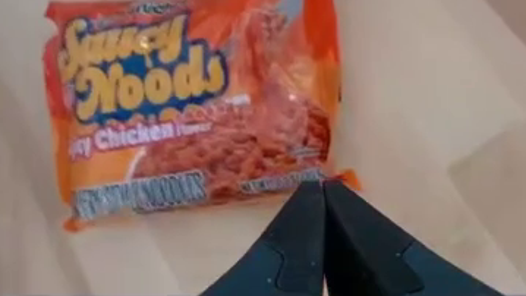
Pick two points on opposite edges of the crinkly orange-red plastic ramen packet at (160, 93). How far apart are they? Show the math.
Actual size ≈ 13.9 cm
Edge pixels: (52, 113), (339, 61)
Size in pixels = √((339 - 52)² + (113 - 61)²) = 292 px
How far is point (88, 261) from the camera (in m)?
0.245
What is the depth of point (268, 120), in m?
0.201
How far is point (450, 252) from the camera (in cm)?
21.9
